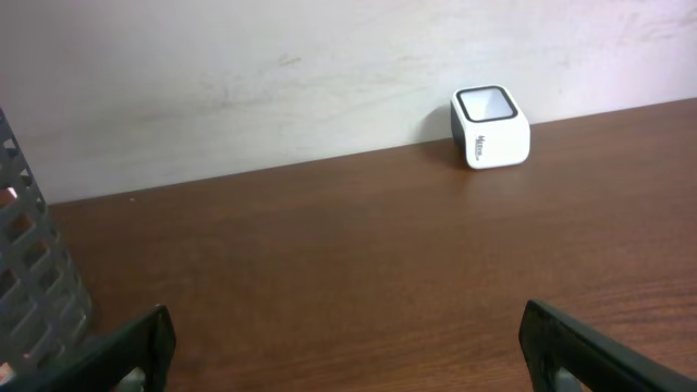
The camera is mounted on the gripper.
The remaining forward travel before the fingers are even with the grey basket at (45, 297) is 5.0 inches.
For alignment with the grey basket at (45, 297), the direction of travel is left.
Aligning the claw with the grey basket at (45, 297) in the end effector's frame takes 8.8 inches to the left and 4.2 inches down.
